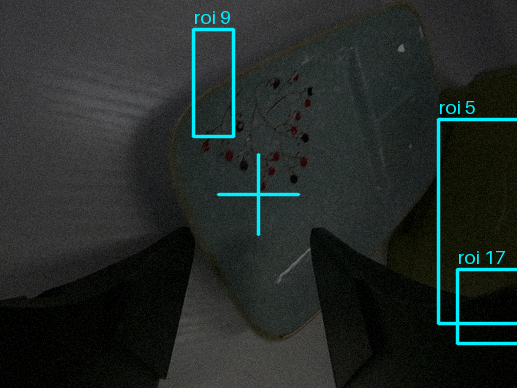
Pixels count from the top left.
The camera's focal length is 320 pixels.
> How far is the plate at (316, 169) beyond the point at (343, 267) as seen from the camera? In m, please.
~0.092 m
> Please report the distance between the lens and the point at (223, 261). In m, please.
~0.147 m
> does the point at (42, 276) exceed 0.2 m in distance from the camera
no
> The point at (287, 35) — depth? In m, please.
~0.173 m
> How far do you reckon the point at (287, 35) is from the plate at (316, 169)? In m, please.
~0.076 m
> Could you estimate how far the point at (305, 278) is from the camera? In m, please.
~0.183 m
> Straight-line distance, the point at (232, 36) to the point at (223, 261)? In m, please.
~0.108 m
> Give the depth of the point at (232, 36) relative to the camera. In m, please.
~0.153 m
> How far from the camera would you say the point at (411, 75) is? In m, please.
~0.220 m
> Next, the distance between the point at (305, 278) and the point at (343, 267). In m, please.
~0.093 m
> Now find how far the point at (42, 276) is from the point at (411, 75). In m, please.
~0.242 m
